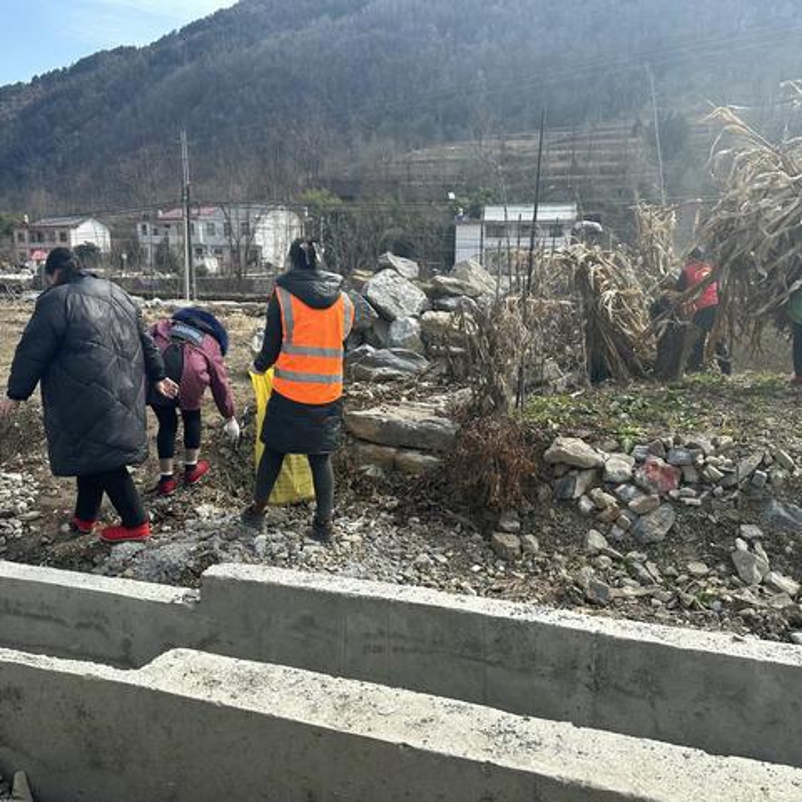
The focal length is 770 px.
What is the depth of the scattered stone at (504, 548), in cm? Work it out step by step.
Edge pixels: (490, 544), (521, 544)
Real span ≈ 16.9 cm
Span in the image = 521 - 490 = 31 px
Depth = focal length × real span / span in the image = 770 × 16.9 / 31 = 419.8 cm
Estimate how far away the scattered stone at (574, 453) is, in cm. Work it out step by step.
Edge pixels: (544, 452), (605, 461)
Real span ≈ 36.7 cm
Span in the image = √((605 - 544)² + (461 - 452)²) = 62 px
Depth = focal length × real span / span in the image = 770 × 36.7 / 62 = 455.8 cm
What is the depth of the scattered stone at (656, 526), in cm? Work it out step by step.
Edge pixels: (633, 536), (675, 512)
Real span ≈ 27.1 cm
Span in the image = √((675 - 633)² + (536 - 512)²) = 48 px
Depth = focal length × real span / span in the image = 770 × 27.1 / 48 = 434.7 cm
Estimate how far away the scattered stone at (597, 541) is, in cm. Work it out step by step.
Edge pixels: (583, 543), (608, 543)
Real span ≈ 14.0 cm
Span in the image = 608 - 583 = 25 px
Depth = focal length × real span / span in the image = 770 × 14.0 / 25 = 431.2 cm
